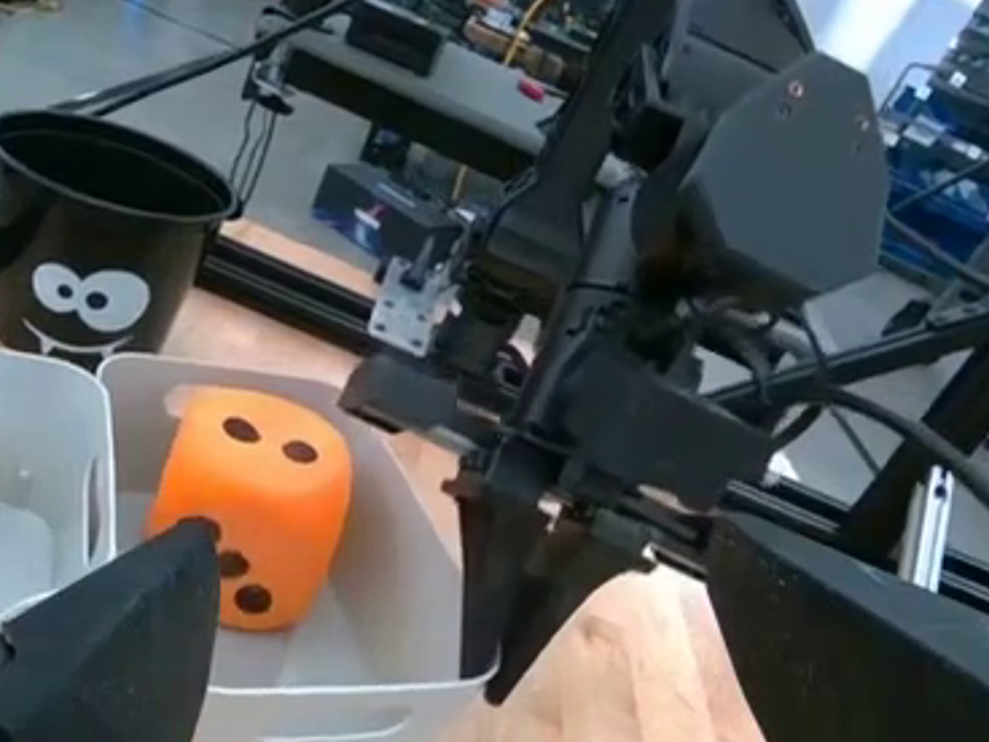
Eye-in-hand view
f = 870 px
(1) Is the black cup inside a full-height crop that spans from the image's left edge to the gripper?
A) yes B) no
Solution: A)
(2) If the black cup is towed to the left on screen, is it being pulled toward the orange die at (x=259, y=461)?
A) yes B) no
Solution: B)
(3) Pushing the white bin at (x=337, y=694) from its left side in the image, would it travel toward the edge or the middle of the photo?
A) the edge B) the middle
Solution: B)
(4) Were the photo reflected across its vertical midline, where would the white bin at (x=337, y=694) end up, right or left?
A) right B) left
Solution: A)
